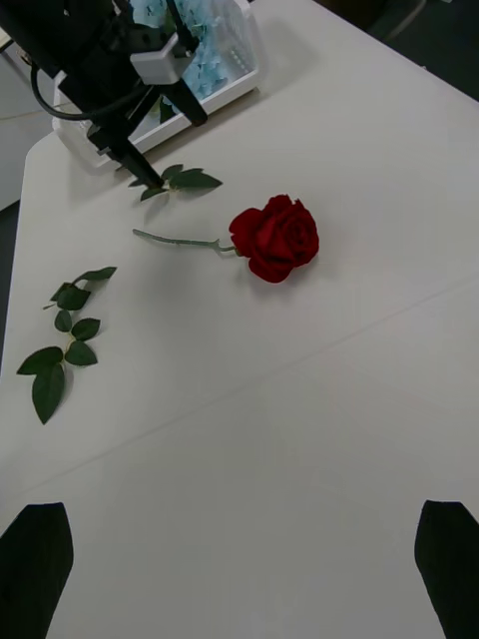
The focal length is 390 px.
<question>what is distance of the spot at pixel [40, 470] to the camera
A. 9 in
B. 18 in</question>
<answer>B</answer>
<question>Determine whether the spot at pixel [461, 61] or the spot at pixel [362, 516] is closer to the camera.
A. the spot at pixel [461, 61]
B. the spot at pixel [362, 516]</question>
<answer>B</answer>
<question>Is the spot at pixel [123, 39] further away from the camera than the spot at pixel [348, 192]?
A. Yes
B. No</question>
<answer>B</answer>
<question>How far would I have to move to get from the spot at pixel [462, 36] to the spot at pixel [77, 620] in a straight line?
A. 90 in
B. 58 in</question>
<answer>A</answer>
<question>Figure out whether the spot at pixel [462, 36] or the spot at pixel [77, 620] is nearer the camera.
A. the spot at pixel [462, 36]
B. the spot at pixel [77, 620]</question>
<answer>B</answer>
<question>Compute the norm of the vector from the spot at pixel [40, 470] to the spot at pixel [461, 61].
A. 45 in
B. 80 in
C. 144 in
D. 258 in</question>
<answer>B</answer>
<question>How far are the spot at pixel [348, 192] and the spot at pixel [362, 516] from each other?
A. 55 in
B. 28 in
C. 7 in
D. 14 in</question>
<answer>D</answer>
